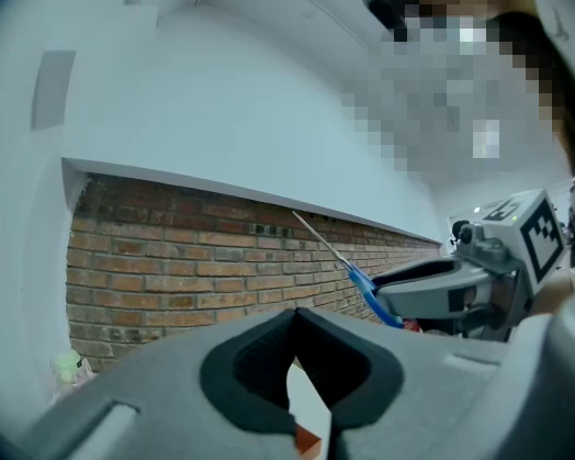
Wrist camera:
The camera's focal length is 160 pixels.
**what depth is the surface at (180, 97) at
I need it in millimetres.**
That's 476 mm.

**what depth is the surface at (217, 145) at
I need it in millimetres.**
That's 540 mm.

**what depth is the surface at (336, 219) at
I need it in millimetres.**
That's 1064 mm.

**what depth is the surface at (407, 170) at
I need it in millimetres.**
That's 2252 mm.

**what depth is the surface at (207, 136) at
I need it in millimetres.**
That's 524 mm.

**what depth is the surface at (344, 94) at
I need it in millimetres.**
That's 1407 mm.

